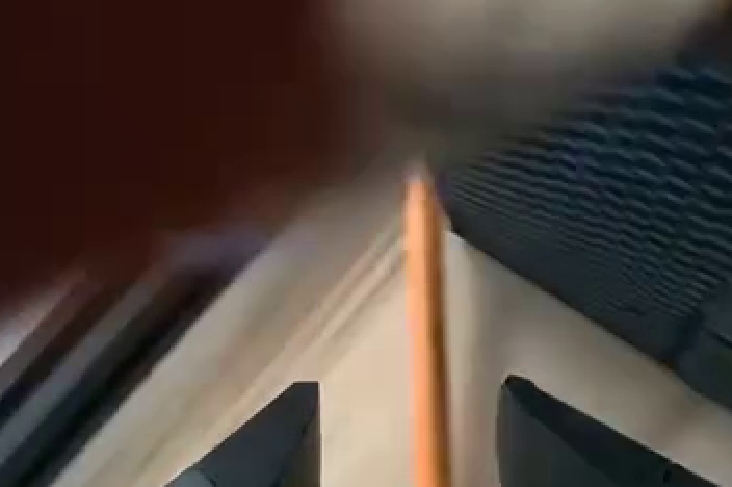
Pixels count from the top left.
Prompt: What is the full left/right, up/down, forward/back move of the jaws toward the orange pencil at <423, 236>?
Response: 0.3 centimeters to the right / 2.0 centimeters up / 3.7 centimeters forward

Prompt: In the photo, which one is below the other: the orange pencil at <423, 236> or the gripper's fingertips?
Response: the gripper's fingertips

